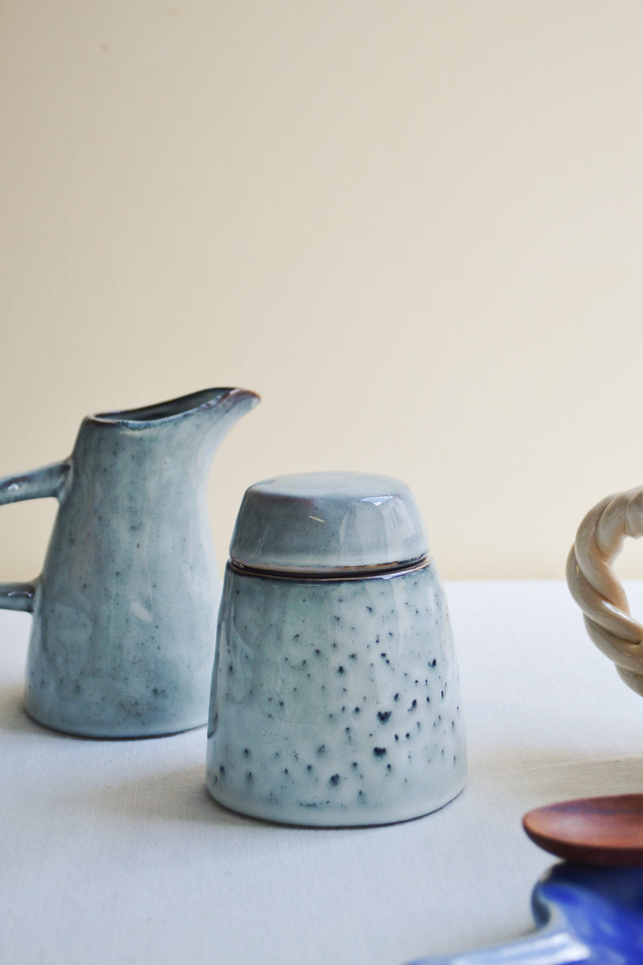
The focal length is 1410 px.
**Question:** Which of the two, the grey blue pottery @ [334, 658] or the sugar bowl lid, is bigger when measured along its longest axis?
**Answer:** grey blue pottery

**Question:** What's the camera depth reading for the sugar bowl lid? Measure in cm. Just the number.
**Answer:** 45.6

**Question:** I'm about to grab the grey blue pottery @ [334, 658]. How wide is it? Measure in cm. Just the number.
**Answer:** 7.7

